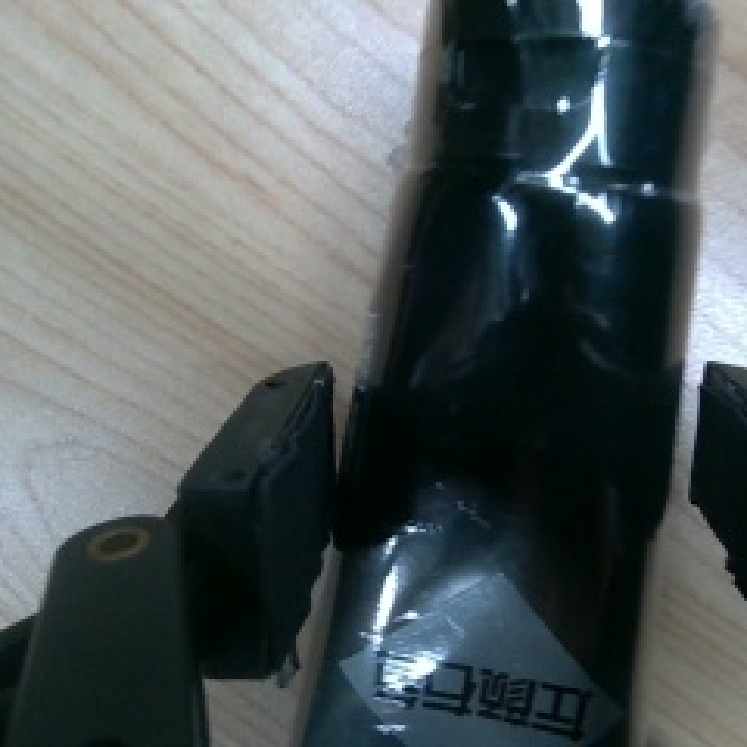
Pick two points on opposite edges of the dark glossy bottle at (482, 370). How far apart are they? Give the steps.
True size ≈ 3.5 cm
Edges: (367, 354), (676, 397)
Apparent size = sqrt((676 - 367)^2 + (397 - 354)^2) = 312 px
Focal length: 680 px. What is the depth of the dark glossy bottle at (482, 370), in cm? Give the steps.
Distance = focal length * true size / apparent size = 680 * 3.5 / 312 = 7.6 cm
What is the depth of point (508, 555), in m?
0.074
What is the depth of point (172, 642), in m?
0.053
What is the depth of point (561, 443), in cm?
7.3
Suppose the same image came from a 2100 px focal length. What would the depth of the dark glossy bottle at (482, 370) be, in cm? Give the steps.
Distance = focal length * true size / apparent size = 2100 * 3.5 / 312 = 23.6 cm
